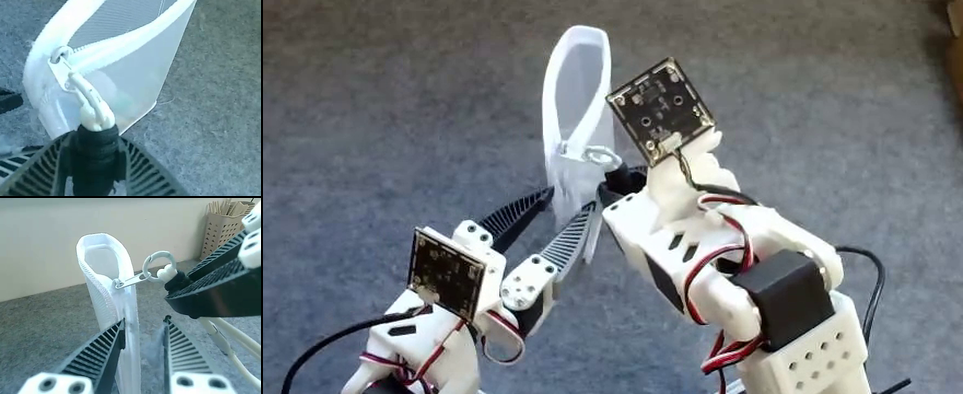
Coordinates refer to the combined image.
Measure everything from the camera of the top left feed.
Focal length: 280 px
The z-distance from the camera to the slider seen at (60, 59) is 12.9cm.
Going straight from the slider seen at (60, 59) to the surface at (163, 85) covers 24.2cm.
Seen from the camera, the surface at (163, 85) lies at a depth of 36.0cm.
Of the two, the surface at (170, 170) and the surface at (53, 47), the one nearest the camera is the surface at (53, 47).
The estimated depth of the surface at (188, 128) from the camera is 34.2cm.
Of the surface at (253, 55) and the surface at (203, 132), the lower depth value goes to the surface at (203, 132).
The real-world distance between the surface at (188, 128) and the surface at (253, 55) is approximately 14.9cm.
